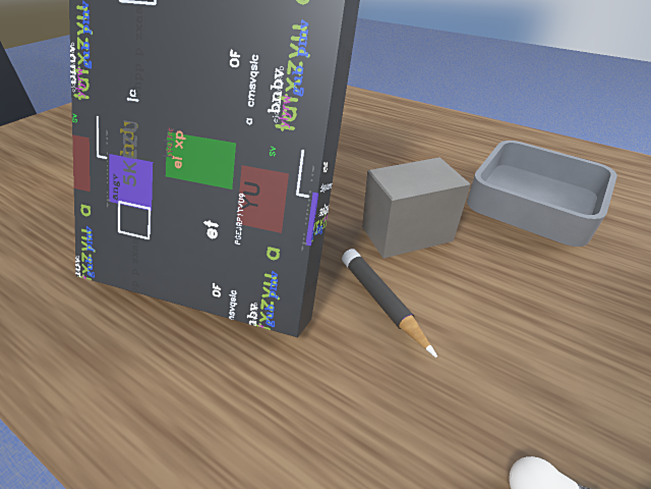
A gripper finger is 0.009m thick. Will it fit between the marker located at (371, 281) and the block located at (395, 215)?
Yep

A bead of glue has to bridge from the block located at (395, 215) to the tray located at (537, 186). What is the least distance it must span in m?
0.041m

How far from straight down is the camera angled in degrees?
48°

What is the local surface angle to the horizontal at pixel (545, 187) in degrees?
0°

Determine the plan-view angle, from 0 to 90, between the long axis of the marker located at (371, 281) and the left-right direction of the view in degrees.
61°

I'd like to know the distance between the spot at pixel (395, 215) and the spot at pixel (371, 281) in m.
0.050m

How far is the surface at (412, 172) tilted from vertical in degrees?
90°

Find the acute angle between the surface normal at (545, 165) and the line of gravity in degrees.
90°

